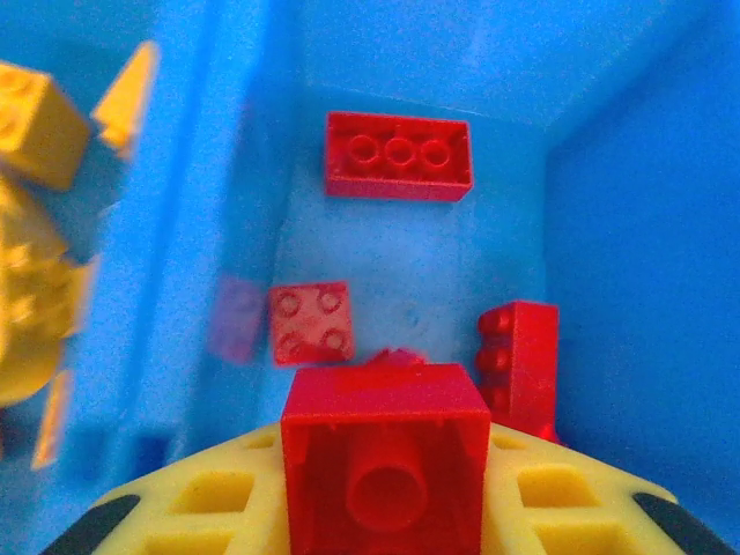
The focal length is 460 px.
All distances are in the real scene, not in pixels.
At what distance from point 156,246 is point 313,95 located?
0.490 feet

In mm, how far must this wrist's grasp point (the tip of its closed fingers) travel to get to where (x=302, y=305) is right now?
95

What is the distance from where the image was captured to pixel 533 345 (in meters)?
0.179

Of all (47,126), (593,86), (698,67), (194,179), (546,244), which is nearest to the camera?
(194,179)

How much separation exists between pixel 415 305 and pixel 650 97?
12.1cm

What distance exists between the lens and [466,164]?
19.9 centimetres

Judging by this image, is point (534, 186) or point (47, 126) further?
point (534, 186)

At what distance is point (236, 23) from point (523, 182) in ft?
0.543

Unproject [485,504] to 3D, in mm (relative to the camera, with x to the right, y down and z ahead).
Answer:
(15, 32, 63)

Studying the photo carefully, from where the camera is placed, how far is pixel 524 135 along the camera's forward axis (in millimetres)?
230

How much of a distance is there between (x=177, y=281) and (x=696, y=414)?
14.0 cm

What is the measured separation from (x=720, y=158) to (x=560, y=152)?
96mm

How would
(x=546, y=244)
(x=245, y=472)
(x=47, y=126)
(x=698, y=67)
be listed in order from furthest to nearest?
(x=546, y=244), (x=47, y=126), (x=698, y=67), (x=245, y=472)

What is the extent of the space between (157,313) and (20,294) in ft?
0.247

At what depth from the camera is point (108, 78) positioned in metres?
0.205

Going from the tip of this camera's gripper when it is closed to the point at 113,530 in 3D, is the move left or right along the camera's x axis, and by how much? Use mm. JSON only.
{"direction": "left", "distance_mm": 34}

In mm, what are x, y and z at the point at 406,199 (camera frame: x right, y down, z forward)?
(15, -37, 216)

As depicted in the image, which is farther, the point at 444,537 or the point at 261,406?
the point at 261,406

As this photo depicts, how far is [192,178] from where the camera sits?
0.092m

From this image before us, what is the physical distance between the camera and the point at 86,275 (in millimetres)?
158

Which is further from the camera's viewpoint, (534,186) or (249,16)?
(534,186)

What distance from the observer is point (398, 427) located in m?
0.069

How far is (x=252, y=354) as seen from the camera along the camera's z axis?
160 mm

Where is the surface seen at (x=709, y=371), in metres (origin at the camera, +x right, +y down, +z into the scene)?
(0.093, 0.026, 0.125)

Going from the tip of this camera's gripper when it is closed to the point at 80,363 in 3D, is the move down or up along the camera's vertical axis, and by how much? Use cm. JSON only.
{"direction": "up", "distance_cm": 1.9}

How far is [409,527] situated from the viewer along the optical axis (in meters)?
0.072

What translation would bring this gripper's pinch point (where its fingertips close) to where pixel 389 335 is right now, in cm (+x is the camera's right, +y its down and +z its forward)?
(0.5, -0.9, 10.9)
